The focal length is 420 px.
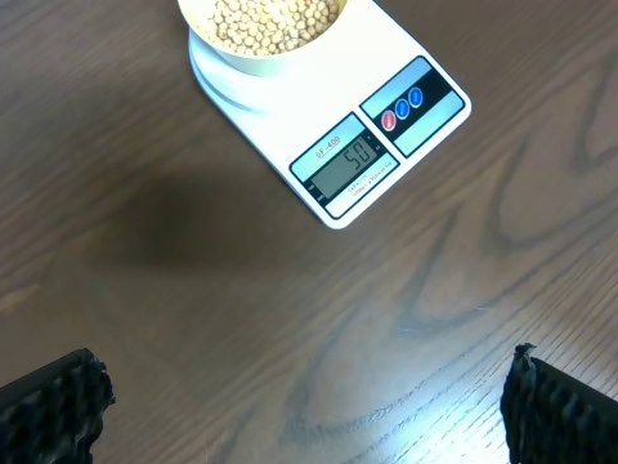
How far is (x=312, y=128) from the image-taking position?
0.319 meters

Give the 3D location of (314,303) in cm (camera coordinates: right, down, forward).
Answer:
(0.4, 5.4, 31.5)

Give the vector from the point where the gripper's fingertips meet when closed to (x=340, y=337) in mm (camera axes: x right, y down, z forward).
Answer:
(24, 44, 215)

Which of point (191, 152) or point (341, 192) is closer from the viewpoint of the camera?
point (341, 192)

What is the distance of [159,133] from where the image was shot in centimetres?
34.5

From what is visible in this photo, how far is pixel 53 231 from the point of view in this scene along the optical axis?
330 millimetres

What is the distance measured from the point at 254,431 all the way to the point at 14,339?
0.639 feet

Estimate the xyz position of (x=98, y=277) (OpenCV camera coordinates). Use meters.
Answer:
(-0.163, 0.035, 0.322)

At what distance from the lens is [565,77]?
34.7cm

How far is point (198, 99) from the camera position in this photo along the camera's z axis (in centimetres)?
35.0

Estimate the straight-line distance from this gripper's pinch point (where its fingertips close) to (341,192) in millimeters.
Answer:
230

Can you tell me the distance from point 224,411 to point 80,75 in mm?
302

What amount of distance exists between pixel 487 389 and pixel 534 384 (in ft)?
0.810

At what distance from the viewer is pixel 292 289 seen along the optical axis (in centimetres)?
31.8

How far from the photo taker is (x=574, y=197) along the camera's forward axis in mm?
327

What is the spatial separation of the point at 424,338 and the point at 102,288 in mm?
247

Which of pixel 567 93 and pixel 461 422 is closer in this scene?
pixel 461 422

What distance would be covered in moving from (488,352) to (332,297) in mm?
121

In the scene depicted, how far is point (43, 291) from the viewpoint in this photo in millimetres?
321

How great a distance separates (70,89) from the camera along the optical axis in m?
0.354

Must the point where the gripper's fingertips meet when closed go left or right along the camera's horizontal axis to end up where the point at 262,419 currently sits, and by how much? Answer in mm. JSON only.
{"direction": "left", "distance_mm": 33}

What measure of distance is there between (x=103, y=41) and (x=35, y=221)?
16.5 cm

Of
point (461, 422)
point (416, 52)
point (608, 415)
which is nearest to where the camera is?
point (608, 415)

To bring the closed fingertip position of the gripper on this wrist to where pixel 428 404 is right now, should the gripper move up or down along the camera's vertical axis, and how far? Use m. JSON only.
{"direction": "down", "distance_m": 0.090}

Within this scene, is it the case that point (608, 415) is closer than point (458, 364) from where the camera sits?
Yes

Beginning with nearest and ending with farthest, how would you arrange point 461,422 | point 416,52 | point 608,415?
point 608,415 → point 461,422 → point 416,52

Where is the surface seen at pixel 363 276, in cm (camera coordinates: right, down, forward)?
(4.1, 3.4, 31.8)
